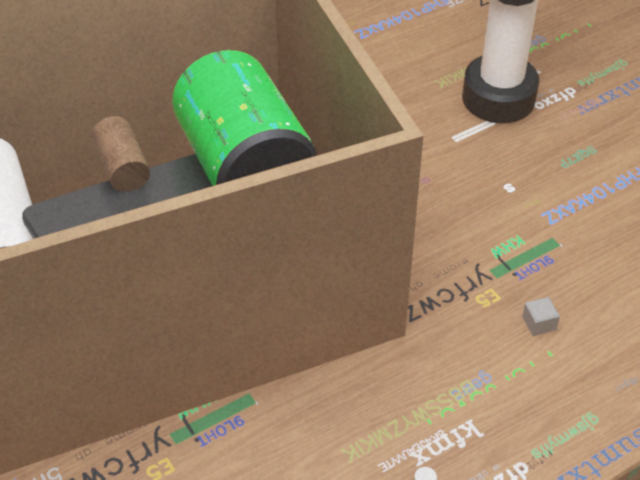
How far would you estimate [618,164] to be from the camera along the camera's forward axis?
3.380 ft

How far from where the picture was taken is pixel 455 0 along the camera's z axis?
1.191 m

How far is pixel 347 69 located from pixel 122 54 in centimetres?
20.7

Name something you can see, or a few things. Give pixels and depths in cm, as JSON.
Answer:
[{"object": "block", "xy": [540, 316], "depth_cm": 89.0}]

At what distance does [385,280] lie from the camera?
0.838 meters

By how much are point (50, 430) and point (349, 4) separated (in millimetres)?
584

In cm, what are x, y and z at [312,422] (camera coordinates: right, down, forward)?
(-0.6, 13.7, 85.1)

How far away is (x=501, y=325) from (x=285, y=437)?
201 mm

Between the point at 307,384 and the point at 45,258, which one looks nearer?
the point at 45,258

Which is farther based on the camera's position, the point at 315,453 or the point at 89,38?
the point at 89,38

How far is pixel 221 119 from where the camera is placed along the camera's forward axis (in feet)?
2.522

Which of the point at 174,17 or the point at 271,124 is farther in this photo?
the point at 174,17

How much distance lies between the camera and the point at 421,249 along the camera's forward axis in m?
0.964

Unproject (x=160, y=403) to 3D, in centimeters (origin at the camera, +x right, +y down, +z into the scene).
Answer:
(-11.8, 12.1, 83.7)

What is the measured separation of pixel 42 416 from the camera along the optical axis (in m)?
0.792

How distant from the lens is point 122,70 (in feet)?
3.035

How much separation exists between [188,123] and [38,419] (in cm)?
23.3

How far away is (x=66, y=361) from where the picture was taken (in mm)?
760
